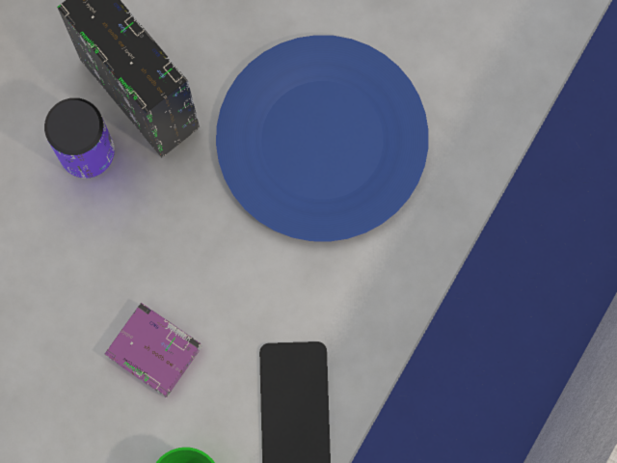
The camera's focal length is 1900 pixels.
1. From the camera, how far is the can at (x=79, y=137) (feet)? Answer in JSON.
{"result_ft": 6.9}
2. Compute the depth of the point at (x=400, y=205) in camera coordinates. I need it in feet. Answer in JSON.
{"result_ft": 7.2}
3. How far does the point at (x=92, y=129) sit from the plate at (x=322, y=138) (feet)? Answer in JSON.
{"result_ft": 0.9}
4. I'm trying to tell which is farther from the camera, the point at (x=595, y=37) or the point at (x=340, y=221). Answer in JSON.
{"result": "point at (x=595, y=37)"}
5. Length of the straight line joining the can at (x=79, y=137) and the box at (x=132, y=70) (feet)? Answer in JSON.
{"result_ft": 0.4}
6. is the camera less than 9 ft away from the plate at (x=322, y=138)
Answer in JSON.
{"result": true}
